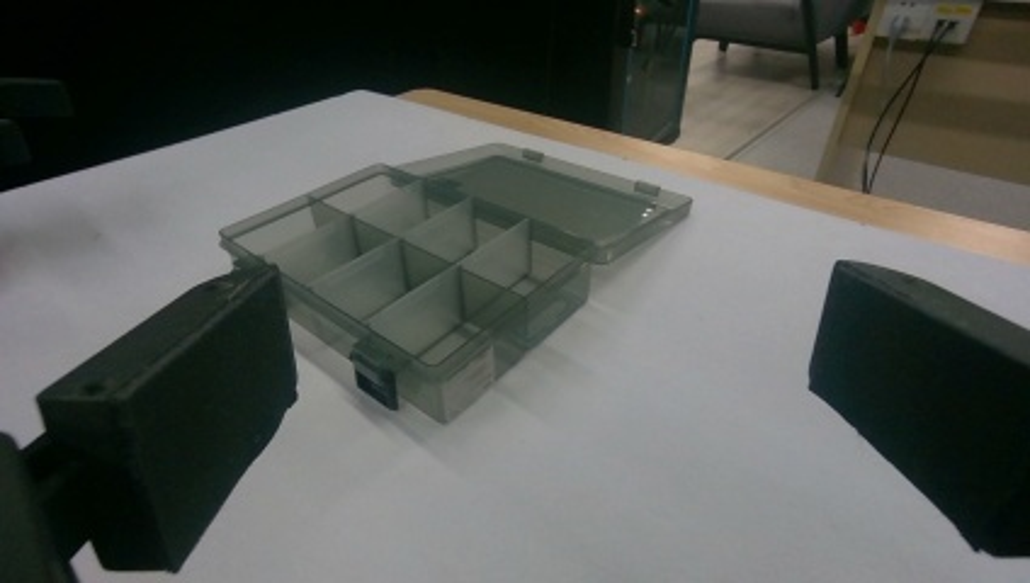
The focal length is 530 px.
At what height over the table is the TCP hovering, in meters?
0.129

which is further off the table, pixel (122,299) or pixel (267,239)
pixel (267,239)

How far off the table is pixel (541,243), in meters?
0.026

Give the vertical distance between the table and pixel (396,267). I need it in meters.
0.023

